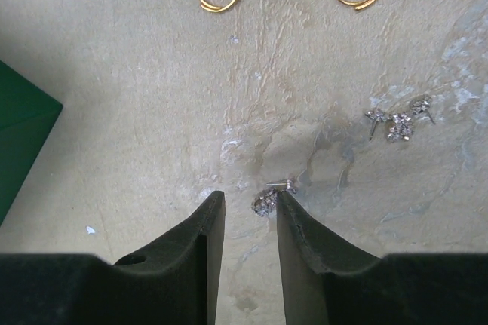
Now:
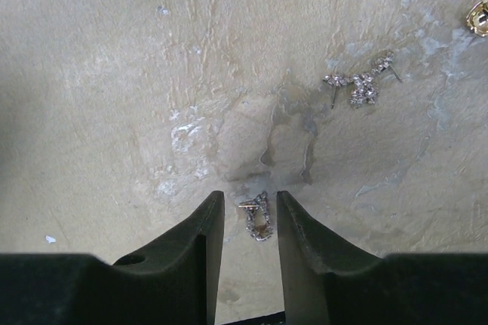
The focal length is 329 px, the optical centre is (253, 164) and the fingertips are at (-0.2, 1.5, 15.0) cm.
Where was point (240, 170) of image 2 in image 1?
[278, 185]
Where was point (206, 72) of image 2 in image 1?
[262, 96]
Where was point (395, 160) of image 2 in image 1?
[421, 193]
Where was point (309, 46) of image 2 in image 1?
[357, 84]
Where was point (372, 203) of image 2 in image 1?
[394, 230]
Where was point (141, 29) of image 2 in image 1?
[212, 52]
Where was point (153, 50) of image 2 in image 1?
[219, 71]
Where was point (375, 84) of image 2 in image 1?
[412, 123]
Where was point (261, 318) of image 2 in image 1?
out of view
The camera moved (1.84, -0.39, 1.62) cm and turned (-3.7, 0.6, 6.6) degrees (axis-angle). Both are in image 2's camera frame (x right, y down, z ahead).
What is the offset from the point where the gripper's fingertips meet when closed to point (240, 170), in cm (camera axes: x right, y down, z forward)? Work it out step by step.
In image 1: (278, 185)
Lens distortion: small
Without the rotation = (278, 185) rotated by (3.7, -0.6, -6.6) degrees = (276, 161)
Parallax in x = 276 - 240 = 36 px
Pixels from centre = 276 - 253 = 23 px
Depth = (focal length * move right - pixels from centre * move ahead) / parallax = (329 * 1.84 - 23 * 1.62) / 36 = (605.36 - 37.26) / 36 = 568.1 / 36 = 15.8 cm
Right of the camera = (x - centre x) * depth / focal length = (240 - 253) * 15.8 / 329 = -0.6 cm
Down from the camera = (y - centre y) * depth / focal length = (170 - 164) * 15.8 / 329 = 0.3 cm
Offset = (right, down, depth) - fingertips = (-0.6, 0.3, 15.8) - (-0.2, 1.5, 15.0) = (-0.4, -1.2, 0.8) cm
Would closing now pinch that exact spot? maybe
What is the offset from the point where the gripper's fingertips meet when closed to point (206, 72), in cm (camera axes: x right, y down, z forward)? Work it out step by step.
In image 1: (262, 96)
Lens distortion: small
Without the rotation = (262, 96) rotated by (3.7, -0.6, -6.6) degrees = (249, 73)
Parallax in x = 249 - 206 = 43 px
Pixels from centre = 249 - 253 = -4 px
Depth = (focal length * move right - pixels from centre * move ahead) / parallax = (329 * 1.84 - (-4) * 1.62) / 43 = (605.36 - (-6.48)) / 43 = 611.84 / 43 = 14.2 cm
Right of the camera = (x - centre x) * depth / focal length = (206 - 253) * 14.2 / 329 = -2.0 cm
Down from the camera = (y - centre y) * depth / focal length = (72 - 164) * 14.2 / 329 = -4.0 cm
Offset = (right, down, depth) - fingertips = (-2.0, -4.0, 14.2) - (-0.2, 1.5, 15.0) = (-1.8, -5.5, -0.8) cm
Would closing now pinch that exact spot? no
